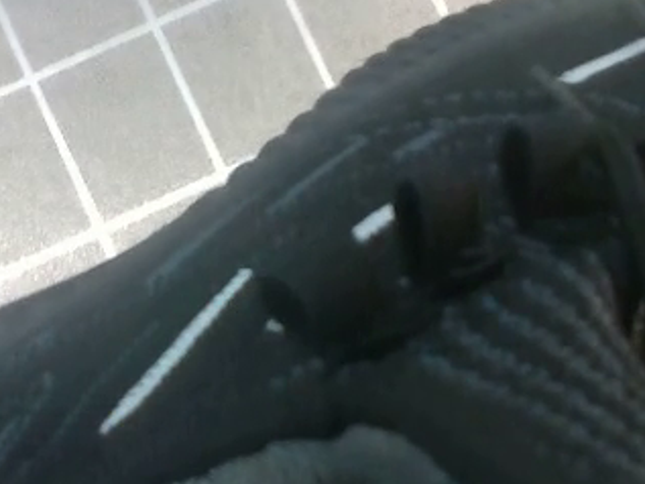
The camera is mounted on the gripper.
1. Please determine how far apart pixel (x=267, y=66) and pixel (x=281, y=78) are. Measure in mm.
The estimated distance from pixel (x=281, y=78) to pixel (x=267, y=66) is 6 mm.
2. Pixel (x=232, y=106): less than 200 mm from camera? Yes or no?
no
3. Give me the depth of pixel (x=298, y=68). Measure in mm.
Seen from the camera, pixel (x=298, y=68) lies at a depth of 364 mm.
